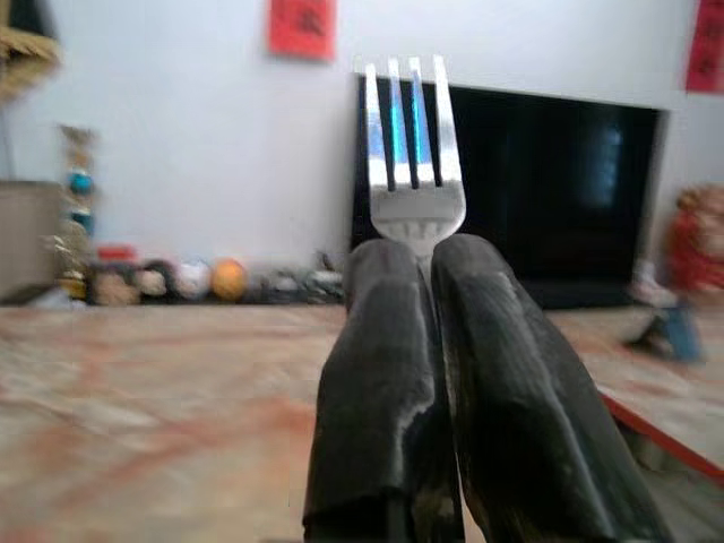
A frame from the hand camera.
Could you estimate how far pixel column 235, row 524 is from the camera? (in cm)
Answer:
30.8 centimeters.
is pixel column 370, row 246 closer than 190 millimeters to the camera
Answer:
Yep.
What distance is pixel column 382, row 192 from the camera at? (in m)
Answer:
0.119 meters.
